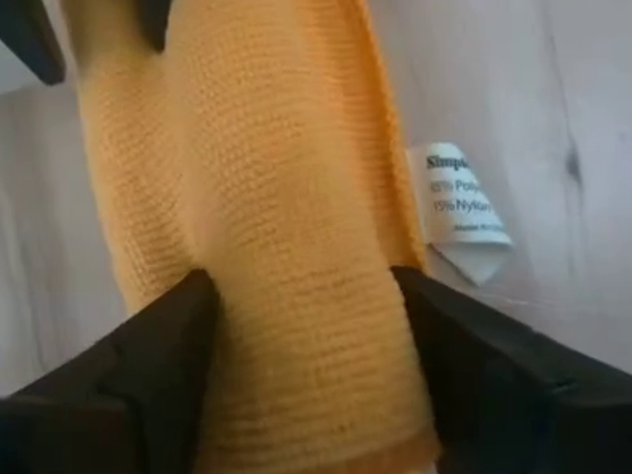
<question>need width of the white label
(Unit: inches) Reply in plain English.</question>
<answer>Best guess: 0.6 in.</answer>
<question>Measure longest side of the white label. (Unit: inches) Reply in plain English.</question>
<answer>Around 1.2 in long.</answer>
